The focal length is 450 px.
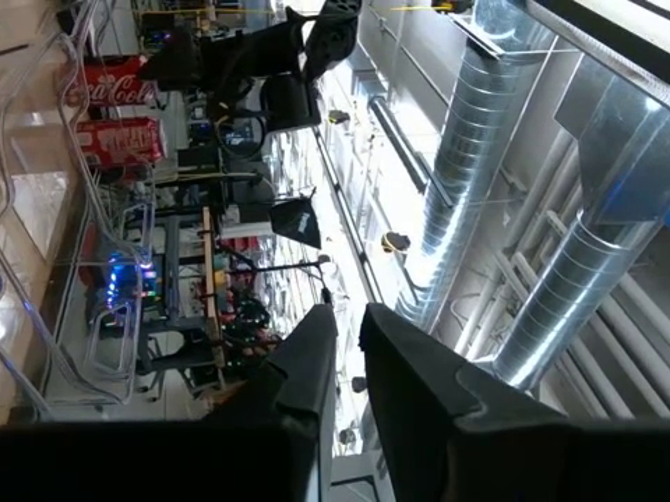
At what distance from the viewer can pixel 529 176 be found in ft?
10.015

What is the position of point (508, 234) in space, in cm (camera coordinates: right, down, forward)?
(113.2, -10.5, 309.3)

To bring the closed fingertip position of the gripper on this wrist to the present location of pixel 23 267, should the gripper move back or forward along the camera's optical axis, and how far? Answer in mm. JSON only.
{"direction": "forward", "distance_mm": 303}

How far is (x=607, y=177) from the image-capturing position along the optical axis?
75.06 inches

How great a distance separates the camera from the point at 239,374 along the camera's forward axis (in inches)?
140.26

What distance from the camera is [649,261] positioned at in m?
2.227

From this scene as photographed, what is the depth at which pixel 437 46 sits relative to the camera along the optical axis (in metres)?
3.692

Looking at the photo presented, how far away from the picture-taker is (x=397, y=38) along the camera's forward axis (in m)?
4.200

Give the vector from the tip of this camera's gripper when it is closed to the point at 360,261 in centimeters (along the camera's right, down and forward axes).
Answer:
(24.1, 8.4, 440.8)

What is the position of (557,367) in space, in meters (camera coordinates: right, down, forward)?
(1.258, 0.663, 2.692)

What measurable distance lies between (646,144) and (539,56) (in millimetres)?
1236

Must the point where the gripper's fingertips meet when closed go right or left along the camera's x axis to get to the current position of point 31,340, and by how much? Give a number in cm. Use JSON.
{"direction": "left", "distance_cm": 29.3}

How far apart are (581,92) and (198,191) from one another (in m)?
2.829

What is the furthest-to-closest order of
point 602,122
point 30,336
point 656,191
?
point 602,122, point 656,191, point 30,336

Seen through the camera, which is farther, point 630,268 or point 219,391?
point 219,391

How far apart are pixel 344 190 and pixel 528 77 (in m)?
2.454

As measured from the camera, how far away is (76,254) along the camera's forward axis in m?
0.513

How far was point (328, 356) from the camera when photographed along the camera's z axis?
79 millimetres

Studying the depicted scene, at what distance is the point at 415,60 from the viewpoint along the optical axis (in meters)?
3.927

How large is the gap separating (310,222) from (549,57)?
177.6cm

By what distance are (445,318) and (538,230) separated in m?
1.414

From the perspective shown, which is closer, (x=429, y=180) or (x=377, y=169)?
(x=429, y=180)

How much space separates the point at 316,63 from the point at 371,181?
4.074 meters

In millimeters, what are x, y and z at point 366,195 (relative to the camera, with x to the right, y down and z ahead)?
(305, -554, 4637)

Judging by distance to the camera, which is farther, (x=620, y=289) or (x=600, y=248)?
(x=620, y=289)

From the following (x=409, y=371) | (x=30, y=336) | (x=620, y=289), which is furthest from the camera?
(x=620, y=289)

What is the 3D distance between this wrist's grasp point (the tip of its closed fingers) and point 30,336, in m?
0.430
